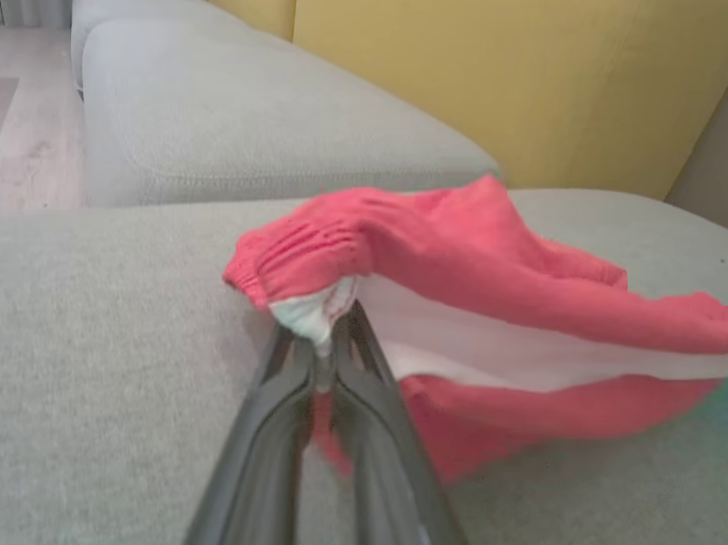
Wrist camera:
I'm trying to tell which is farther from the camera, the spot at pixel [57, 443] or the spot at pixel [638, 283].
the spot at pixel [638, 283]
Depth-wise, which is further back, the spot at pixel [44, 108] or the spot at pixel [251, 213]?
the spot at pixel [44, 108]
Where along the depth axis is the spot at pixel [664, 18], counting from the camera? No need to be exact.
about 63 cm
